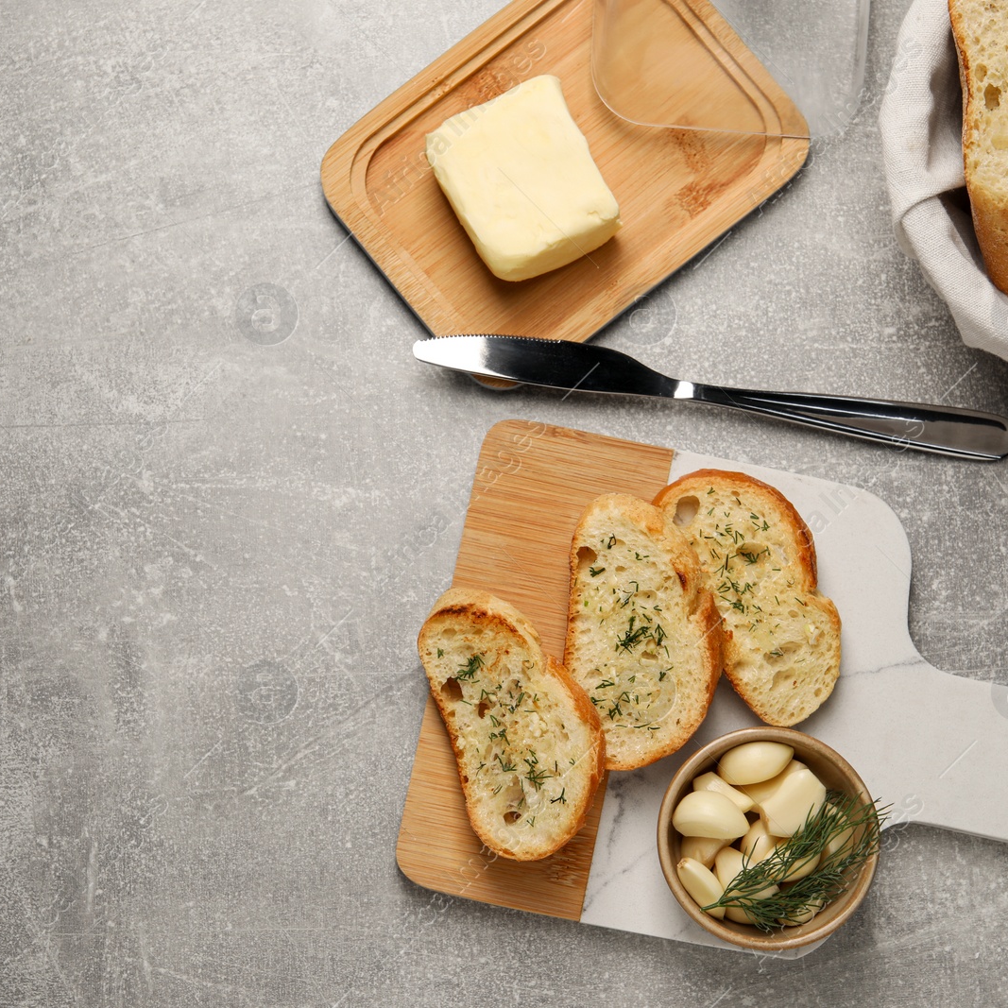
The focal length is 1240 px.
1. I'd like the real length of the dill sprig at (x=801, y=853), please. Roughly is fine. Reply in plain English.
7 cm or so.
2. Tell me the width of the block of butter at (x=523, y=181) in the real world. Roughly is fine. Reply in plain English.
5 cm
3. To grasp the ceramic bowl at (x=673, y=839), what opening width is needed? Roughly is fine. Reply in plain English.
Around 8 cm, I'd say.
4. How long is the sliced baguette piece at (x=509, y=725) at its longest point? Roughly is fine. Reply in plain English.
That's around 10 cm.
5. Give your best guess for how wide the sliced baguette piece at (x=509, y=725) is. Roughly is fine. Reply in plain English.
5 cm
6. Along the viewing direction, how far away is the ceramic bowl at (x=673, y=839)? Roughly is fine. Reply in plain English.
The ceramic bowl at (x=673, y=839) sits about 43 cm away.
